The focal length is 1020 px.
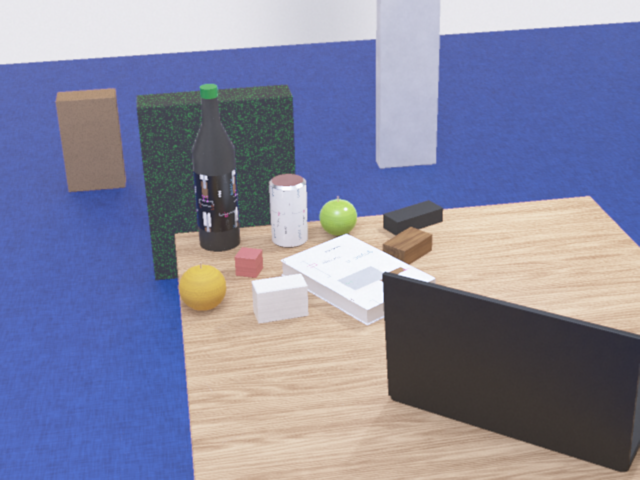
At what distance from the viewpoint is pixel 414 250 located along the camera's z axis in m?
1.80

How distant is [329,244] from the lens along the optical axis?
1.81 metres

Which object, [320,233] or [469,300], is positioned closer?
[469,300]

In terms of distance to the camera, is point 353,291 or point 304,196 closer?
point 353,291

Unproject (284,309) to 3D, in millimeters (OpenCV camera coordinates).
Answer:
(-57, 111, 1635)

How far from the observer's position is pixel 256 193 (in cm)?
354.3

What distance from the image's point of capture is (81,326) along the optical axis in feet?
11.04

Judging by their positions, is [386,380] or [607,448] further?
[386,380]

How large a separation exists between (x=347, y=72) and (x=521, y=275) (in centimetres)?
412.4

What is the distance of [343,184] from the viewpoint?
4.36m

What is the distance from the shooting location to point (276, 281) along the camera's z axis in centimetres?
164.0

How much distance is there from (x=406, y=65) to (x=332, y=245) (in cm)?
262.6

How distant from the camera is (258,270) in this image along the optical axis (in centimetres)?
177.7

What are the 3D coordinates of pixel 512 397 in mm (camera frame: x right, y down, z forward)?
(249, 203, 1321)

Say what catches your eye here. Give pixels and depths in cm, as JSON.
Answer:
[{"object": "laptop", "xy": [514, 370], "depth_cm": 129.6}]

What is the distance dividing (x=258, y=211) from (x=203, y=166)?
1.78 meters

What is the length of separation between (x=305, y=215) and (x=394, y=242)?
0.17 meters

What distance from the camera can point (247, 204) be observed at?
355.6 cm
